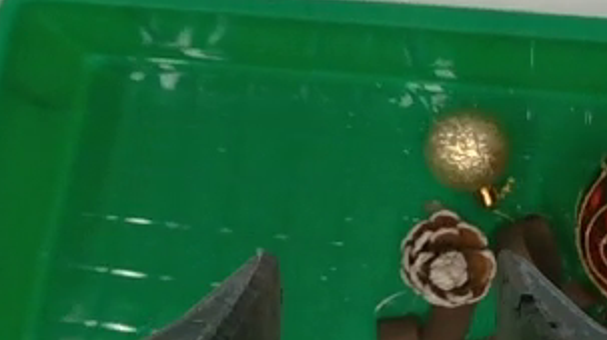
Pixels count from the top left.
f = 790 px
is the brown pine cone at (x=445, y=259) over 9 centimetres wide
nope
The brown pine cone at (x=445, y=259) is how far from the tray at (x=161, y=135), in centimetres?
15.9 centimetres
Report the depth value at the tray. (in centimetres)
38.2 centimetres
